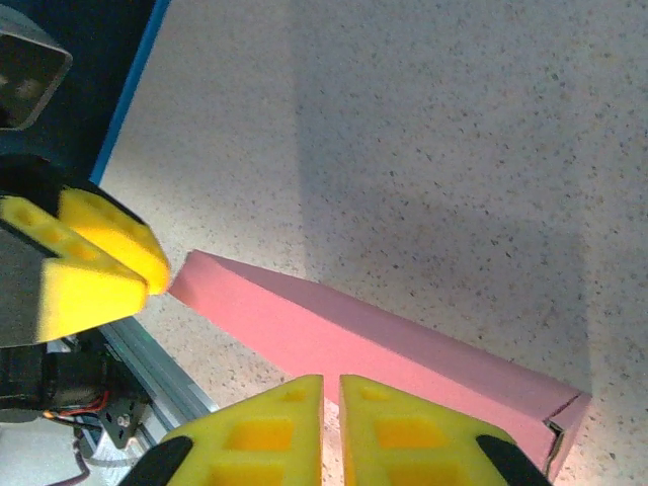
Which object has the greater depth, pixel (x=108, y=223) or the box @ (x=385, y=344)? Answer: Pixel (x=108, y=223)
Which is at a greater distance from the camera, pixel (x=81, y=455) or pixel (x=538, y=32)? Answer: Pixel (x=81, y=455)
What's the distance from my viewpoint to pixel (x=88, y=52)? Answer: 64.4 cm
